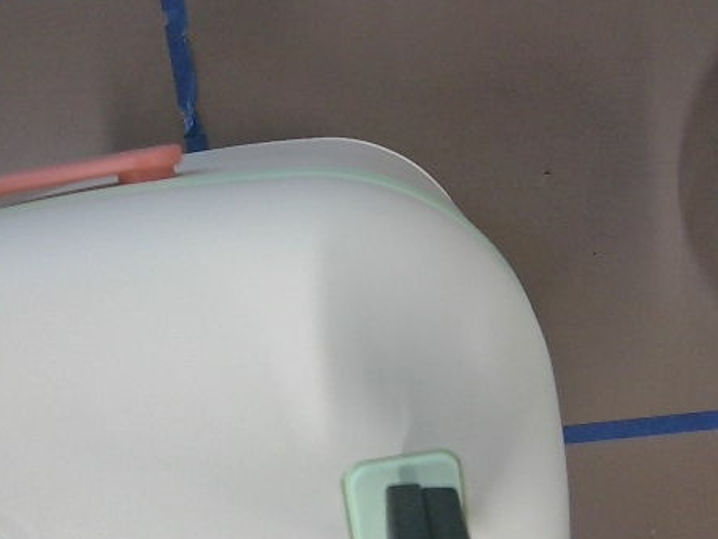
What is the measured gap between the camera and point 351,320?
6.09 inches

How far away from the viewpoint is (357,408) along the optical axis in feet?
0.515

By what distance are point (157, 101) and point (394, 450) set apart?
21.6 cm

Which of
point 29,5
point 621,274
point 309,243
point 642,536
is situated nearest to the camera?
point 309,243

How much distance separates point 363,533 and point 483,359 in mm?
46

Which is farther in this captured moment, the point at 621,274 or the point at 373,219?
the point at 621,274

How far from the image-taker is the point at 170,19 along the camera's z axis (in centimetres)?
31.0

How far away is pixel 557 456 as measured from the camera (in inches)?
6.76

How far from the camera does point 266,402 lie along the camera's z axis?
157 mm

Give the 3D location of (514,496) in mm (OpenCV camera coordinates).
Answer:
(35, 51, 165)

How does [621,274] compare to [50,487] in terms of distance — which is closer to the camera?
[50,487]

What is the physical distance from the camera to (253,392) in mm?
157

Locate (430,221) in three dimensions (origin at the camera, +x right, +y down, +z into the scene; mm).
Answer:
(16, -11, 165)

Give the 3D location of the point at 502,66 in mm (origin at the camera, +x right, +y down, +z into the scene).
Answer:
(61, -86, 312)

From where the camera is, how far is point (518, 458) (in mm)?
165

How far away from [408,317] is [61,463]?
0.081 metres

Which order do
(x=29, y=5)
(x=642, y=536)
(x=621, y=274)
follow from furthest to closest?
(x=642, y=536), (x=621, y=274), (x=29, y=5)

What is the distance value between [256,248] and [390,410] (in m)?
0.044

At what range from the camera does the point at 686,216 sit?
12.90 inches

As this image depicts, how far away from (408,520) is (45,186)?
121 millimetres

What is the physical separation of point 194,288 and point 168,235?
0.51 inches

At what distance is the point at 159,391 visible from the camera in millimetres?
157

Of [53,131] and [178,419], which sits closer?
[178,419]
